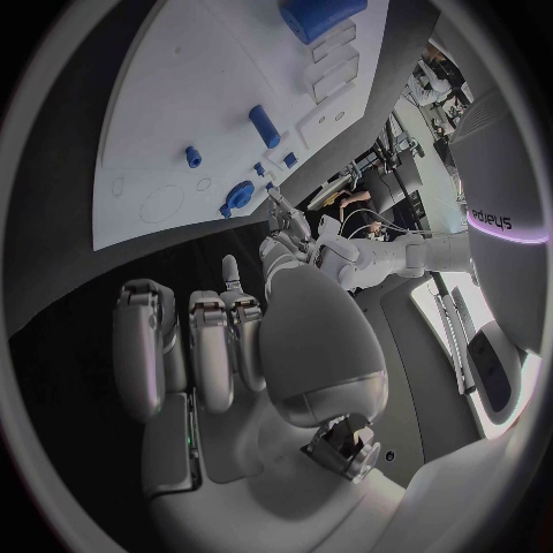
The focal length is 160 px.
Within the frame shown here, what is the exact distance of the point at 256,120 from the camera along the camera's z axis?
4.84 inches

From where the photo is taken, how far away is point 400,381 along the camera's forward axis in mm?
1076

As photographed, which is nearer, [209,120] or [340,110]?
[209,120]

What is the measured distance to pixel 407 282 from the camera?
178.0 centimetres

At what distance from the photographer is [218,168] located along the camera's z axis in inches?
7.14

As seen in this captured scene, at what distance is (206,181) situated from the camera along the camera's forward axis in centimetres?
19.3

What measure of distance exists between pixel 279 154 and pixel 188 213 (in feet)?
0.578

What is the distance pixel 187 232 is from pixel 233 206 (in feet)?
0.343

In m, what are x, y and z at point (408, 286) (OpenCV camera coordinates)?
(1.932, 0.118, 1.717)

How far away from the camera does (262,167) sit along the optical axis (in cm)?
24.2

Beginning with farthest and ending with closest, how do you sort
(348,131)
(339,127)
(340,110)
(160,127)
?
(348,131)
(339,127)
(340,110)
(160,127)

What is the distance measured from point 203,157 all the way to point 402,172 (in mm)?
1688

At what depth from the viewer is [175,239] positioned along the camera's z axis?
27.1 cm

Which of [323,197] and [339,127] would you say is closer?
[339,127]

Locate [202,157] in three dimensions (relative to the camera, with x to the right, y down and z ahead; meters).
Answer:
(-0.076, -0.102, 0.137)

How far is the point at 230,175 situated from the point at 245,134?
0.267 ft

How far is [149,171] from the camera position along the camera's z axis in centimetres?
10.9

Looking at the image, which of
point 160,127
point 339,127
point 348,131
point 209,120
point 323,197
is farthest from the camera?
point 323,197

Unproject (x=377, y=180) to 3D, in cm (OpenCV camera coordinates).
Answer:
(107.6, -79.3, 127.3)

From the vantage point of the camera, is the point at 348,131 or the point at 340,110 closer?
the point at 340,110

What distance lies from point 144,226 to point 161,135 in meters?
0.128

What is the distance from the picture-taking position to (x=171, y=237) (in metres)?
0.252

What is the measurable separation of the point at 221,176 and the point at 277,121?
103mm
